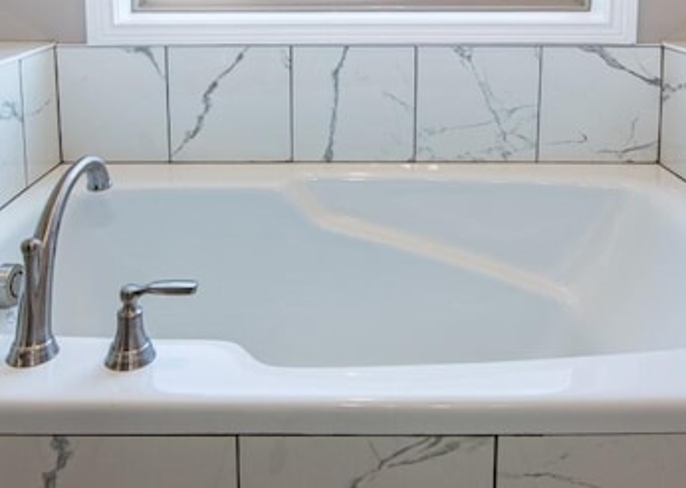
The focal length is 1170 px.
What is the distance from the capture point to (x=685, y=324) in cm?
193

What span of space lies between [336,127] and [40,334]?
4.20 ft

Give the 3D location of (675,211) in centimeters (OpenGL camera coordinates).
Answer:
(62, 6, -216)

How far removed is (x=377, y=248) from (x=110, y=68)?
72 cm

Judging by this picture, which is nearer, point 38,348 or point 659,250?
point 38,348

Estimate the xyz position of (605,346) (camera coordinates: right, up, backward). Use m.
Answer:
(0.49, -0.19, -2.18)

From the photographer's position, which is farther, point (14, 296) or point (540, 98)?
point (540, 98)

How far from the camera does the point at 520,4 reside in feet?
9.01

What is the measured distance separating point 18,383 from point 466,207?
4.32 ft

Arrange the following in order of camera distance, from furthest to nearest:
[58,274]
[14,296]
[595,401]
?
[58,274] → [14,296] → [595,401]

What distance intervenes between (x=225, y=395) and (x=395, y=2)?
1669 millimetres

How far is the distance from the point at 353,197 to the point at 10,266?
87 centimetres

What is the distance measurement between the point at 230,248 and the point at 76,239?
321mm

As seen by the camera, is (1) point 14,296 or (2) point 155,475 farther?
(1) point 14,296

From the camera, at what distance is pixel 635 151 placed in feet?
8.48

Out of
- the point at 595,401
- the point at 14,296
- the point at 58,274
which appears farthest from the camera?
the point at 58,274

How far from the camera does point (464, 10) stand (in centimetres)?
275

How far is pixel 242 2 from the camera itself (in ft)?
9.03

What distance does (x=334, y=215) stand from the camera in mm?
2479

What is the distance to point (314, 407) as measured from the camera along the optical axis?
1.26m

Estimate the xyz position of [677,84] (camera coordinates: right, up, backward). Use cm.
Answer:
(71, 34, -246)

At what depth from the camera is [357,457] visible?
1.27m

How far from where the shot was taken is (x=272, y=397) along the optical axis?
127 cm
